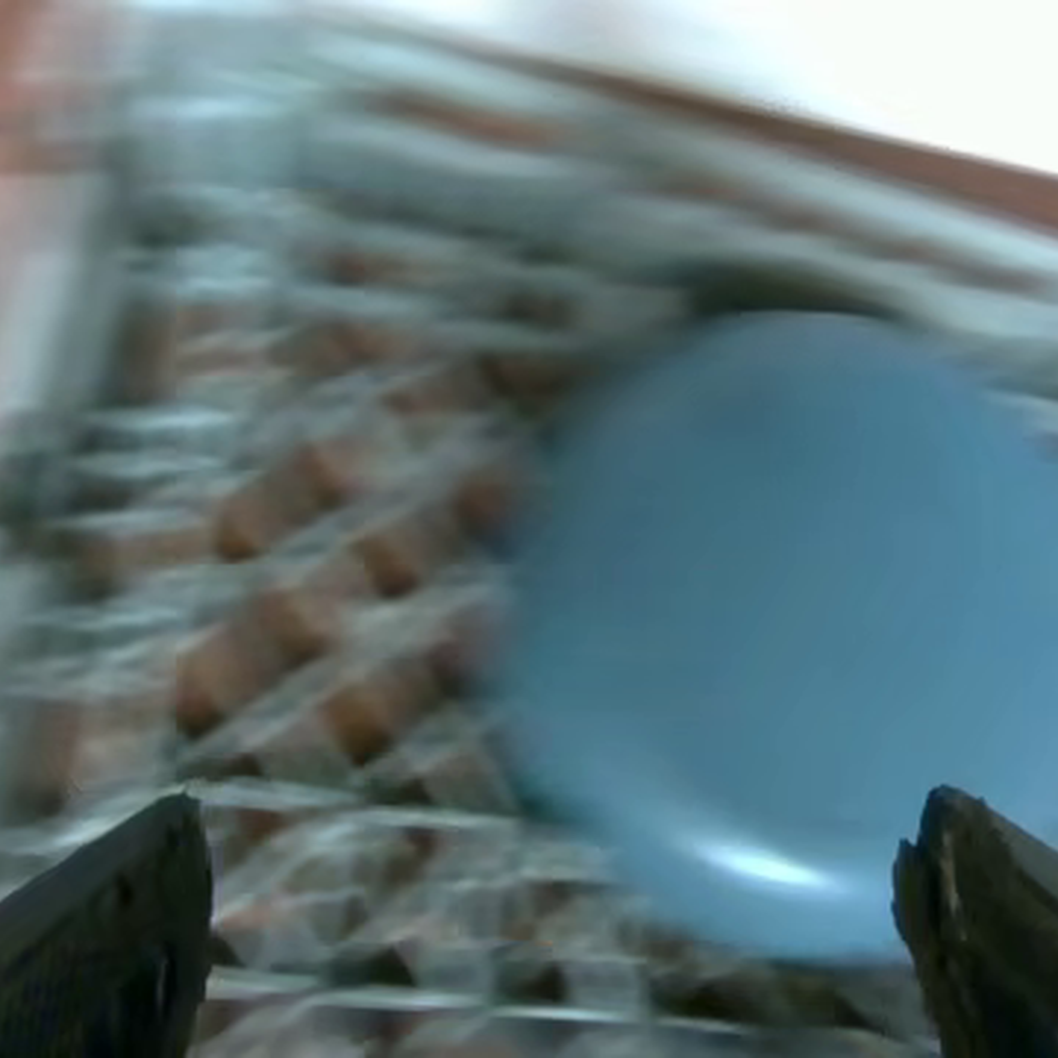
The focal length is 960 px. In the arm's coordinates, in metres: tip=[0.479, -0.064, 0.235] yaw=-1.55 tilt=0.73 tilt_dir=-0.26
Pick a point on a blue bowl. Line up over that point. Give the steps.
Blue bowl: at (806, 615)
Where the gripper would land: (378, 812)
Gap right in the picture ≈ 0.104 m
Gap up in the picture ≈ 0.053 m
Picture right, in the arm's axes = (cos(yaw), sin(yaw)) = (cos(-1.55), sin(-1.55)) = (0.021, -1.000)
Picture up, in the arm's axes = (-sin(yaw), cos(yaw)) = (1.000, 0.021)
Move = gap right * picture right + gap up * picture up = 0.104 * (0.021, -1.000) + 0.053 * (1.000, 0.021) = (0.055, -0.103) m
New position = tip + move = (0.479, -0.064) + (0.055, -0.103) = (0.534, -0.167) m
Distance to move = sqrt(0.055^2 + (-0.103)^2) = 0.117 m
Lined up before moving (within 0.02 m)? 0.117 >= 0.02, so no
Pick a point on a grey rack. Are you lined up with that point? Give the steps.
Grey rack: at (289, 589)
Where the gripper would land: (378, 812)
Gap right in the picture ≈ -0.033 m
Gap up in the picture ≈ 0.072 m
Picture right, in the arm's axes = (cos(yaw), sin(yaw)) = (cos(-1.55), sin(-1.55)) = (0.021, -1.000)
Picture up, in the arm's axes = (-sin(yaw), cos(yaw)) = (1.000, 0.021)
Move = gap right * picture right + gap up * picture up = -0.033 * (0.021, -1.000) + 0.072 * (1.000, 0.021) = (0.071, 0.035) m
New position = tip + move = (0.479, -0.064) + (0.071, 0.035) = (0.550, -0.029) m
Distance to move = sqrt(0.071^2 + 0.035^2) = 0.079 m
Lined up (within 0.02 m)? 0.079 >= 0.02, so no
